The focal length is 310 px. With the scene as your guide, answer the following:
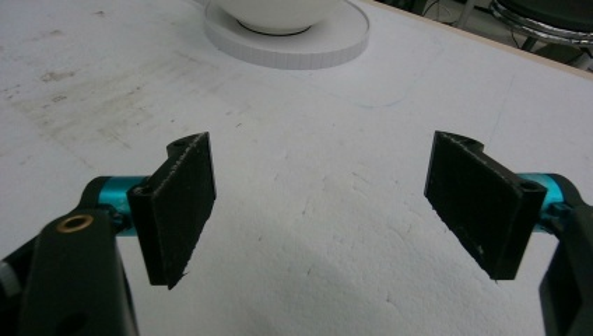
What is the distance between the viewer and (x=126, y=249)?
0.135m

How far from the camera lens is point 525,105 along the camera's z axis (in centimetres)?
25.4

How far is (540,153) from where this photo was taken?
0.215 meters

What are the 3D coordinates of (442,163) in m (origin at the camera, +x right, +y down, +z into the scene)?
(0.049, -0.001, 0.101)

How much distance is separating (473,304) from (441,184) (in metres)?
0.075

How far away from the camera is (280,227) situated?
0.515 ft

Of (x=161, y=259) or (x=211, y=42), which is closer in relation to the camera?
(x=161, y=259)

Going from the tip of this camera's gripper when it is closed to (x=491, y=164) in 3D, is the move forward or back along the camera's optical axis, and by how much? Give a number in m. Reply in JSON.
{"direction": "back", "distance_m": 0.030}

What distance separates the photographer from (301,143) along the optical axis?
0.200 meters

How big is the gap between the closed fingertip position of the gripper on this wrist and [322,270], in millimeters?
52

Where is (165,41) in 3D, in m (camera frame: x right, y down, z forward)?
(-0.118, -0.114, 0.274)

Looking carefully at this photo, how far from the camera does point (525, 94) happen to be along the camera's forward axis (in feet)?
0.875

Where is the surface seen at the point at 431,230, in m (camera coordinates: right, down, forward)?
(0.073, 0.034, 0.163)

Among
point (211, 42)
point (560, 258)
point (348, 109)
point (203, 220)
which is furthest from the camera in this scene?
point (211, 42)

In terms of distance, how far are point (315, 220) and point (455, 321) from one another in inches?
3.05

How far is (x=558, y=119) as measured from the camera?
24.5cm

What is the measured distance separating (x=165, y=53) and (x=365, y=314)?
25.0 centimetres

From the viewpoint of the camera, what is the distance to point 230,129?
0.666ft

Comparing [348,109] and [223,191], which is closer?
[223,191]

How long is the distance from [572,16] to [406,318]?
1.067m

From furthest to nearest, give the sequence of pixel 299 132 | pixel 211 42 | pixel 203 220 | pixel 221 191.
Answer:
pixel 211 42 → pixel 299 132 → pixel 221 191 → pixel 203 220

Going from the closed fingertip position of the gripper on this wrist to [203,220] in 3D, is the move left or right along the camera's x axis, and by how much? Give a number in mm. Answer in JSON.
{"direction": "left", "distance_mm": 40}

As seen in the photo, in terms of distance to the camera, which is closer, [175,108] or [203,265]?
[203,265]

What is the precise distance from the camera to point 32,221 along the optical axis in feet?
0.481

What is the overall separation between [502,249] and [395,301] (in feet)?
0.238

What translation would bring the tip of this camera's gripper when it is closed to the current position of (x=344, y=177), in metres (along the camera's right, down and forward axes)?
(0.021, -0.001, 0.072)
